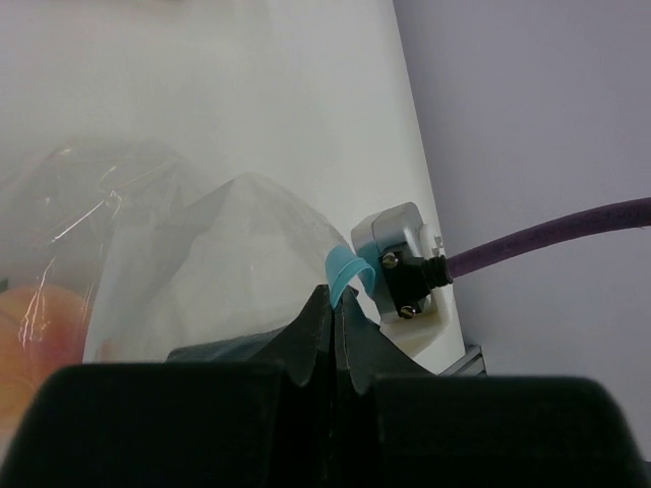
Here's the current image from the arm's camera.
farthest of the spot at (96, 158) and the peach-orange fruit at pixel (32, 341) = spot at (96, 158)
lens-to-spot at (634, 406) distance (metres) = 0.536
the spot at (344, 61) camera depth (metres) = 0.527
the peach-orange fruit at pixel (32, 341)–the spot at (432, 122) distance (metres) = 0.625
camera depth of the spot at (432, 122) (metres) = 0.676
